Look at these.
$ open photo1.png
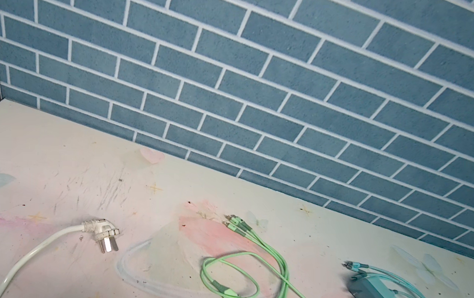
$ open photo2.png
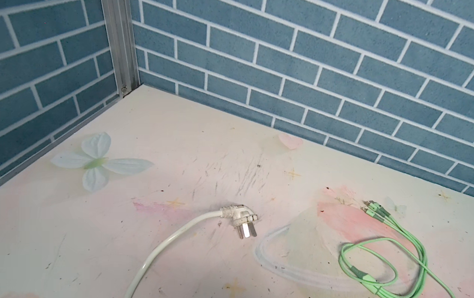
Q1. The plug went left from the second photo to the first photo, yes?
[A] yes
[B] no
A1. A

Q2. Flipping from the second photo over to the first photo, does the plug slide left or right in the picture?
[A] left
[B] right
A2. A

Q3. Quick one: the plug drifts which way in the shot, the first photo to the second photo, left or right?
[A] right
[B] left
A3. A

